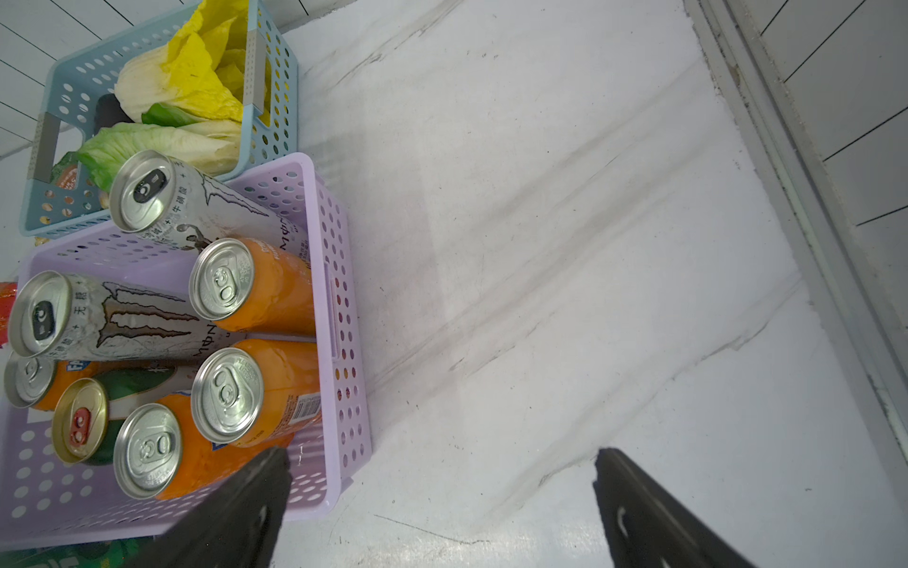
**Which is in closer range of the fingertips, the lilac plastic basket seen at (77, 510) or the tall silver can seen at (77, 316)?**
It's the tall silver can that's closer.

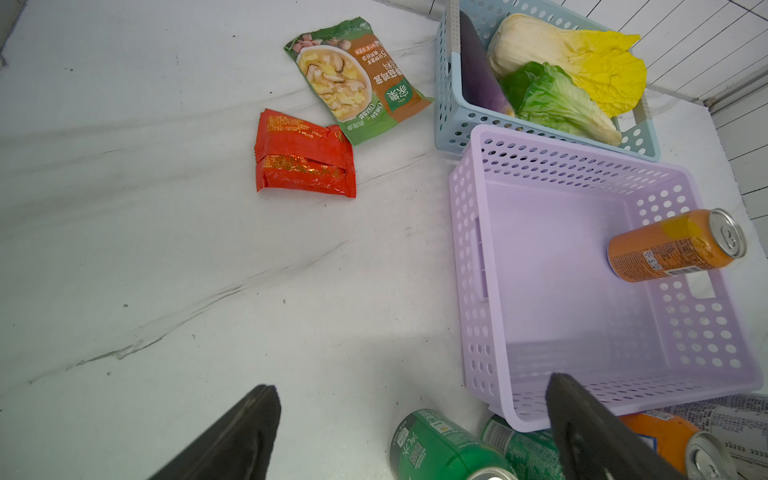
**Which is in closer range of the fingertips, the orange can seen at (697, 241) or the dark green can seen at (436, 451)?**
It's the dark green can that's closer.

